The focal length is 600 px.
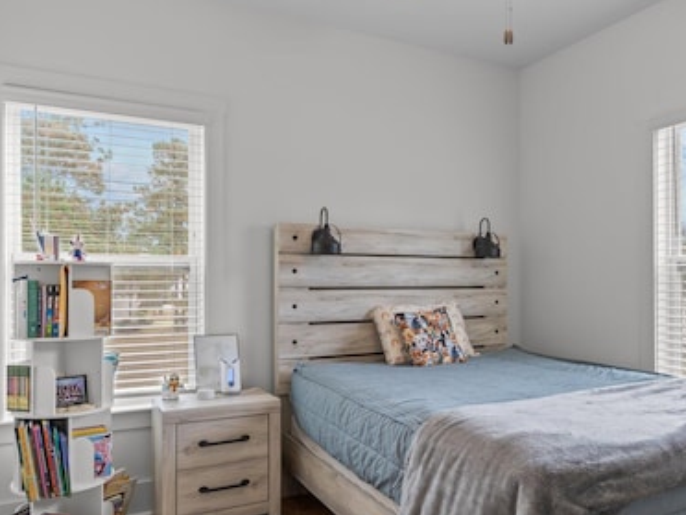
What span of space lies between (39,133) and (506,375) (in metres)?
2.56

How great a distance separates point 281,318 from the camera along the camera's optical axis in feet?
11.2

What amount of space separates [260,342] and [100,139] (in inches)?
52.9

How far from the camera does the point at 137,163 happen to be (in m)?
3.29

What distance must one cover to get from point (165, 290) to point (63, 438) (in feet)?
3.09

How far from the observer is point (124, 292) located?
323 centimetres

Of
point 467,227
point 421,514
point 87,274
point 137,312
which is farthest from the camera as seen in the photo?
point 467,227

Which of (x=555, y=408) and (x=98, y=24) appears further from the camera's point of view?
(x=98, y=24)

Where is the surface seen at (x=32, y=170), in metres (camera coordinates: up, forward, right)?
(0.41, 3.07, -1.49)

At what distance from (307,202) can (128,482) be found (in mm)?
1776

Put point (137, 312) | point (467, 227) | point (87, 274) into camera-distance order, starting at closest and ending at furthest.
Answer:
1. point (87, 274)
2. point (137, 312)
3. point (467, 227)

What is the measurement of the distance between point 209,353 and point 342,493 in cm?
107

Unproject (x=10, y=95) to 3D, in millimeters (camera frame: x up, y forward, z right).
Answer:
(752, 3012, -1546)

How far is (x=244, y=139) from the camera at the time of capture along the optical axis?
3.50 meters

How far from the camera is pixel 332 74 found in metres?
3.75

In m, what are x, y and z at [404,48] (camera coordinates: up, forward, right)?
(1.35, 3.96, 0.41)

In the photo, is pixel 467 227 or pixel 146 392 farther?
pixel 467 227

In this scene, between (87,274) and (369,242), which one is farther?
(369,242)

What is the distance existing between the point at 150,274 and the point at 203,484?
1135 mm

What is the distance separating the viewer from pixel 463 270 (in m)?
3.95

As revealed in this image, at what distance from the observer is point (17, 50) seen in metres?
3.05

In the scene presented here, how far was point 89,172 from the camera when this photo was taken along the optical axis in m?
3.18

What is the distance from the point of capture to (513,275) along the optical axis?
14.0ft
